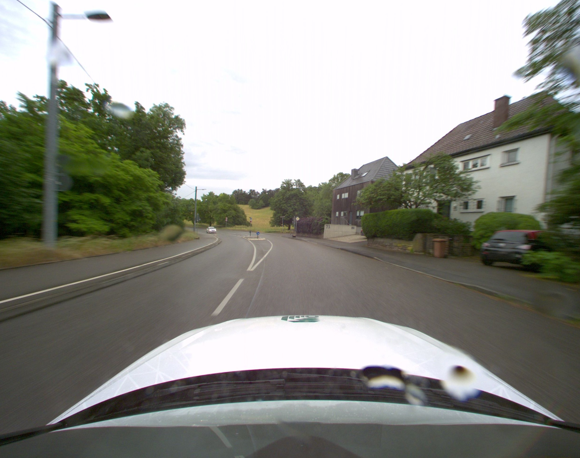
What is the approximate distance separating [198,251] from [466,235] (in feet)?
50.3

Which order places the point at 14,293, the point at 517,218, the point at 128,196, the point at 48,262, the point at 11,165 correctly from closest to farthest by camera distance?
the point at 14,293
the point at 48,262
the point at 11,165
the point at 517,218
the point at 128,196

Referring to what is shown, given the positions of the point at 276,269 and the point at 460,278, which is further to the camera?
the point at 276,269

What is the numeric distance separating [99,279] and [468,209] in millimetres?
20180

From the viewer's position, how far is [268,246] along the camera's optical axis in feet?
67.7

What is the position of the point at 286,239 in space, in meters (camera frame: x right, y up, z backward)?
(-0.39, -1.41, -30.87)

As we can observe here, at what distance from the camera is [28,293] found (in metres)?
4.79

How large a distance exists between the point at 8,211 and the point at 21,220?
662 mm

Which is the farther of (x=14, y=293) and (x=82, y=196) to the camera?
(x=82, y=196)

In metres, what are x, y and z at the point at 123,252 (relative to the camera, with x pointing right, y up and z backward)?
(-8.25, -1.17, -11.64)

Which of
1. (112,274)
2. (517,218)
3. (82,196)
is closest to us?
(112,274)

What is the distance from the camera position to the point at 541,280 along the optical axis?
5861 mm

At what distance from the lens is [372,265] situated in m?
9.58

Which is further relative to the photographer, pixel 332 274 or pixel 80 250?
pixel 80 250

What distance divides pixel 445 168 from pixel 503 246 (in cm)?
815

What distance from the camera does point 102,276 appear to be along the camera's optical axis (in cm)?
674

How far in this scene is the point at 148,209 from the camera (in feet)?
48.7

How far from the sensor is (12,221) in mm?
9318

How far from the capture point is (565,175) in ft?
20.1

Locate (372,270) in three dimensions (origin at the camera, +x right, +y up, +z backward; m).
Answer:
(3.04, -1.50, -8.34)

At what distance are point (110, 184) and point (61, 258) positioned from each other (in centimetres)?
588

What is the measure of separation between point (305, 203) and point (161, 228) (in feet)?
116

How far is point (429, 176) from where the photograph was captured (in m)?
16.8
